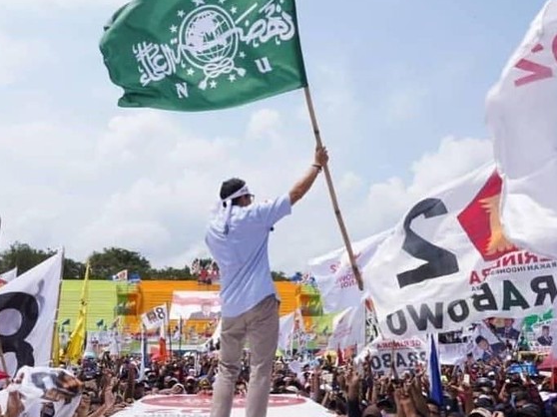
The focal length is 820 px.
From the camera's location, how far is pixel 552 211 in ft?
14.4

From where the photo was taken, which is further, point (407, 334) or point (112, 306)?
point (112, 306)

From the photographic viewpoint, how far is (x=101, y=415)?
560cm

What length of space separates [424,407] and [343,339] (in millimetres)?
6483

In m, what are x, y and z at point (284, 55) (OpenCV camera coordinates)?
(0.04, -1.01, 5.36)

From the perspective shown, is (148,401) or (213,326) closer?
(148,401)

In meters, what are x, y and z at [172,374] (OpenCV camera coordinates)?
(-2.63, 4.12, 20.33)

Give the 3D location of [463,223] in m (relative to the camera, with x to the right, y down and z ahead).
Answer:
(1.67, 0.14, 7.36)

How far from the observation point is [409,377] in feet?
30.2

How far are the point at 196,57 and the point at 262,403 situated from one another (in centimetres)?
232

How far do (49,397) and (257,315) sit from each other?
1.22m

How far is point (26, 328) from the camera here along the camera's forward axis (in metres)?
8.22

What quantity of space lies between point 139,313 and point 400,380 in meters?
38.1

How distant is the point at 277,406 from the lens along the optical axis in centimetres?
749

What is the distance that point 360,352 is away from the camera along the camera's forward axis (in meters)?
13.7

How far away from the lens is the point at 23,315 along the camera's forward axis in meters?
8.28

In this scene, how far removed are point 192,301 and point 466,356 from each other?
60.4ft

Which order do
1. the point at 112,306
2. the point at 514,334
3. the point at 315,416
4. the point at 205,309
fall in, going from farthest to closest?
1. the point at 112,306
2. the point at 205,309
3. the point at 514,334
4. the point at 315,416

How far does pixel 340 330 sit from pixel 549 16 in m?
9.89

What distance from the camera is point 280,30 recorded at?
5.47m

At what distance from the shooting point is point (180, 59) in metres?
5.33

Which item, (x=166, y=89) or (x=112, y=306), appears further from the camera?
(x=112, y=306)

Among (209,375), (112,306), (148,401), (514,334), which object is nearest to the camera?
(148,401)
